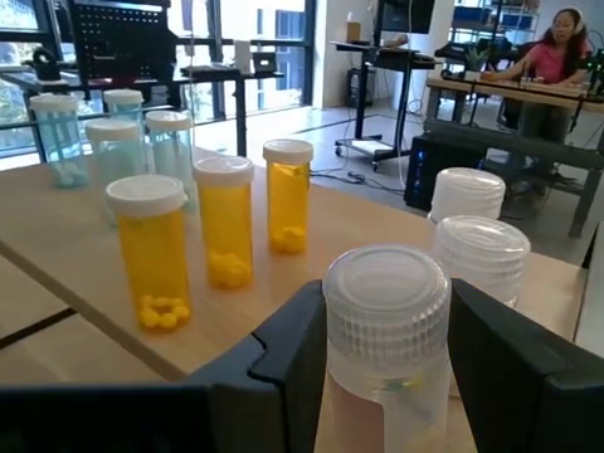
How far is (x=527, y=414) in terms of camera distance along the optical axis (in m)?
0.060

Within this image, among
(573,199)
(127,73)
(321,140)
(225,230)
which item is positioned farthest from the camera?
(321,140)

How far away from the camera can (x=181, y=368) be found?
16.0 cm

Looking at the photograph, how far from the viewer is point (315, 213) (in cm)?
28.9

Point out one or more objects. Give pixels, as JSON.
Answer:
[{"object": "clear bottle", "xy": [388, 334]}]

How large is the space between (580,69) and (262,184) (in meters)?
3.015

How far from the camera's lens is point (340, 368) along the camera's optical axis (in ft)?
0.337

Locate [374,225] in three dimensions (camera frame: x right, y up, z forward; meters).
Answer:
(0.050, 0.000, 0.275)

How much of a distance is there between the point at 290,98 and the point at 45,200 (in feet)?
16.179

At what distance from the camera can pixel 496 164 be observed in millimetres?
2899

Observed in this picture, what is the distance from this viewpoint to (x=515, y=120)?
284.2cm

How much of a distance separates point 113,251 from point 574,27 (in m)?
3.003

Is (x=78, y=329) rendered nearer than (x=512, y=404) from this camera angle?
No

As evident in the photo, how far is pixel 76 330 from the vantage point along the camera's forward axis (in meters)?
0.395

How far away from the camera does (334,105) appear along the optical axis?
16.849ft

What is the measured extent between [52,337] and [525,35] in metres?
5.110

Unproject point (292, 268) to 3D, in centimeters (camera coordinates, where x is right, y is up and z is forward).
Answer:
(-0.4, -2.3, 22.4)

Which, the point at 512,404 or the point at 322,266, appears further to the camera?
the point at 322,266
